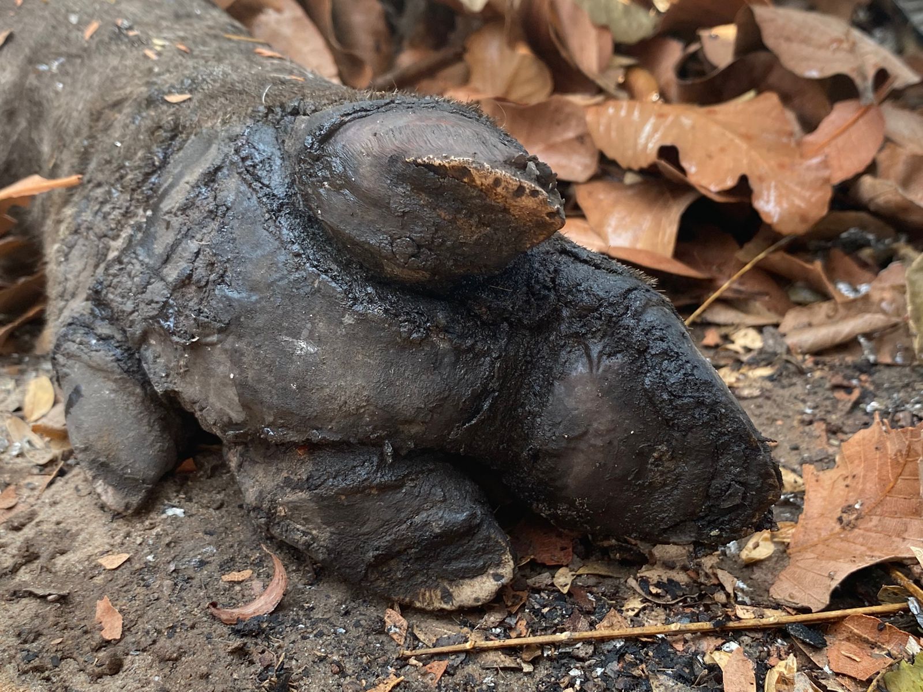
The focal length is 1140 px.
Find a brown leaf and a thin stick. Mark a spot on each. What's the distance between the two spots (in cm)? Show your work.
Brown leaf: pixel (722, 152), depth ≈ 50.6 cm
Thin stick: pixel (659, 630), depth ≈ 35.3 cm
Offset across the image ≈ 18.1 cm
Depth offset = 50.6 - 35.3 = 15.3 cm
Total distance = sqrt(offset across the image^2 + depth offset^2) = sqrt(18.1^2 + 15.3^2) = 23.7 cm
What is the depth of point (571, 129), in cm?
54.3
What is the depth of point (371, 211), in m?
0.328
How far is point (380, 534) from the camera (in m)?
0.356
